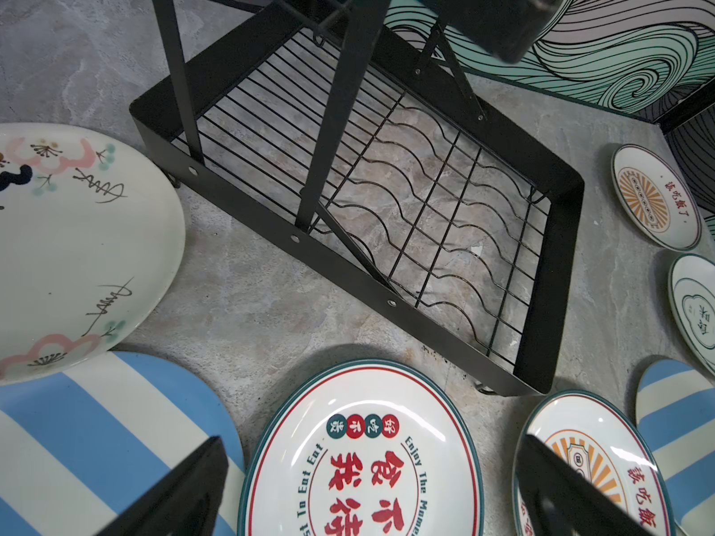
How far is the blue-striped plate located at x=65, y=441 from me, looking through this camera in centimetres?
21.4 cm
does the dish rack located at x=556, y=259 sit further than 20 cm away from the lens
Reply YES or NO.
YES
Work out whether the floral plate located at x=41, y=255 or the spot at pixel x=55, y=101 is the more distant one.
the spot at pixel x=55, y=101
What's the distance from my viewpoint to the spot at pixel x=210, y=387 in centimetres?
25.0 cm
Determine the distance from the floral plate located at x=41, y=255 to the dish rack located at x=556, y=259. Answer in centimetres.
48.6 cm
